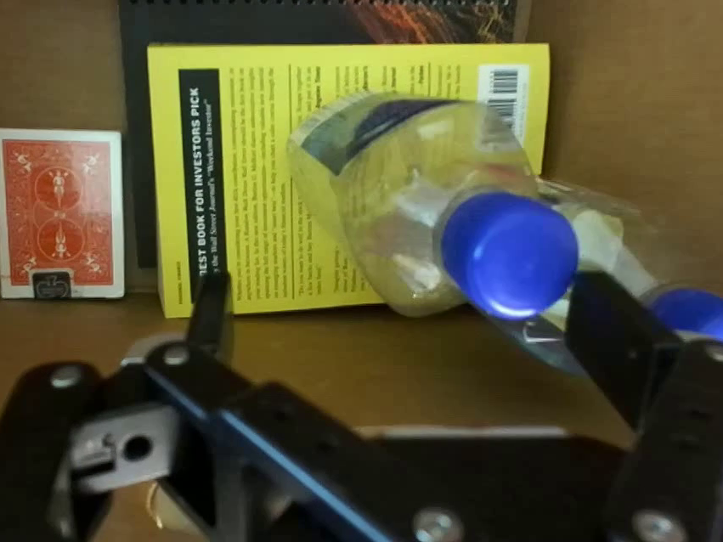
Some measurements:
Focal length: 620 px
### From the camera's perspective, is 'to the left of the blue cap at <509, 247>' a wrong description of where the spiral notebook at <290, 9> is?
no

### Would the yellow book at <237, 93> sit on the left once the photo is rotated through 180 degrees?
no

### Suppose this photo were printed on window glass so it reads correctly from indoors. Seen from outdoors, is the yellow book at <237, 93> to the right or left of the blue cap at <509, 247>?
right

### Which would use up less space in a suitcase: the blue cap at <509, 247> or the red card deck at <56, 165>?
the blue cap

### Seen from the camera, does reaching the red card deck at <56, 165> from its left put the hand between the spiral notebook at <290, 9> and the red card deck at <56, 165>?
no

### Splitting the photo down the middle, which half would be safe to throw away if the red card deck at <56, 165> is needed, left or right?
right

